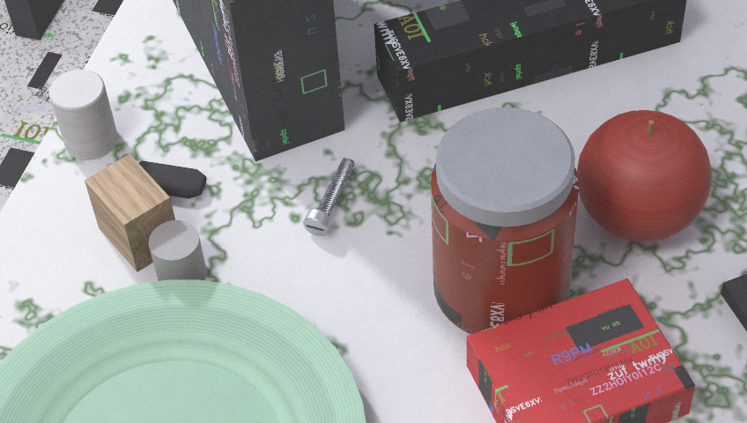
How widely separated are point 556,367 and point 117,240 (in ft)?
0.829

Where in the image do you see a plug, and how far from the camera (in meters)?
[176,179], 0.871 meters

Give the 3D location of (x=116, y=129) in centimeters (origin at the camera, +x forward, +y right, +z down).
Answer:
(90.9, -15.2, -4.8)

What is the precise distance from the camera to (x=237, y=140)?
899 mm

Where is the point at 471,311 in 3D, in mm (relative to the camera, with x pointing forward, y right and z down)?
(782, 50, 51)

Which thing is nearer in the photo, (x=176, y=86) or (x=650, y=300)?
(x=650, y=300)

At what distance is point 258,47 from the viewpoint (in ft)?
2.695

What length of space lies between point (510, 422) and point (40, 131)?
1.543m

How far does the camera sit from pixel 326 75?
0.859 meters

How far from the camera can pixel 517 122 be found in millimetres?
750

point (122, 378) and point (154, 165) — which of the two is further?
point (154, 165)

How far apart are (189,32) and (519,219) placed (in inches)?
12.47

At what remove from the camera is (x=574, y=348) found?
2.505 feet

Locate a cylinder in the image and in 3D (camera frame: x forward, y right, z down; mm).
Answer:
(84, 114), at (864, -163, -55)

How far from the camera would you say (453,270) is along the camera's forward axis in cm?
76.6

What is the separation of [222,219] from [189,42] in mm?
145

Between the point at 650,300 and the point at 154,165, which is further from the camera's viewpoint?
the point at 154,165

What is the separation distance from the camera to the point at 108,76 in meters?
0.938

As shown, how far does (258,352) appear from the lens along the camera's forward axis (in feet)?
2.601
